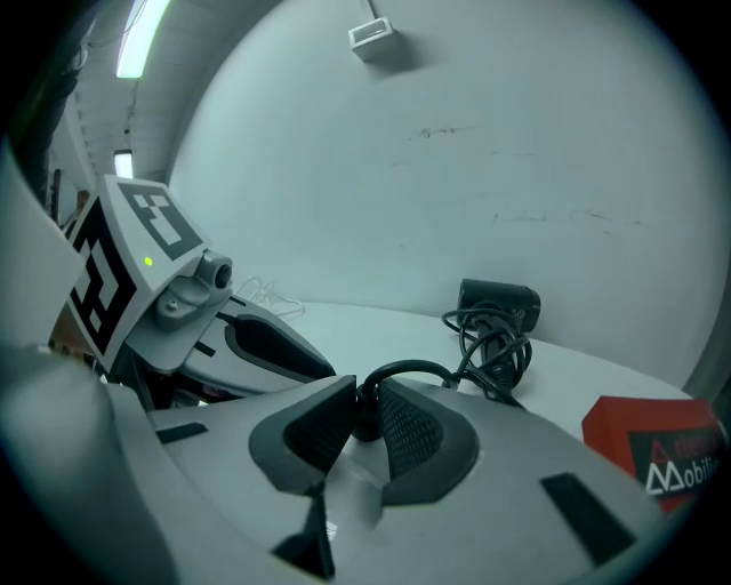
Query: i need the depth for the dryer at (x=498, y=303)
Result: Roughly 0.198 m from the viewpoint.
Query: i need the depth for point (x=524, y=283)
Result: Roughly 0.221 m from the viewpoint.
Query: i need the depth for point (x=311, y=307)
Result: Roughly 0.411 m from the viewpoint.
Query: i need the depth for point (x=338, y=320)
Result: Roughly 0.334 m from the viewpoint.
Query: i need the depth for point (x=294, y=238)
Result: Roughly 0.416 m from the viewpoint.
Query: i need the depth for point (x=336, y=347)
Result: Roughly 0.254 m from the viewpoint.
